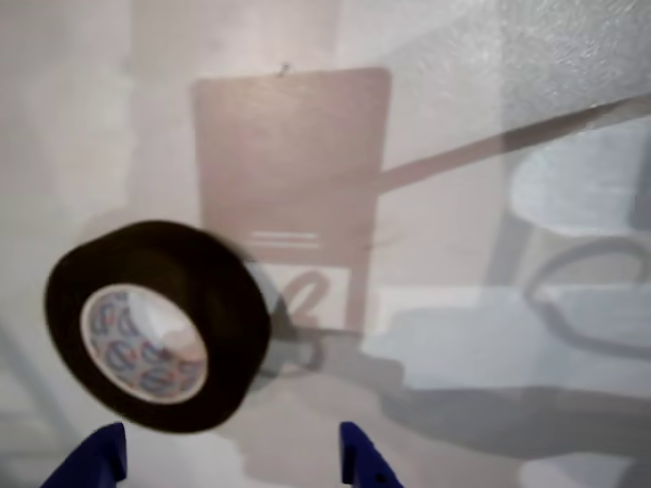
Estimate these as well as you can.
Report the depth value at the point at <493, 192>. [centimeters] Close to 11.0 centimeters.
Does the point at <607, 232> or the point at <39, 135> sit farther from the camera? That would be the point at <39, 135>.
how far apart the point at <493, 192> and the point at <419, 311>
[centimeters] roughly 5.2 centimeters
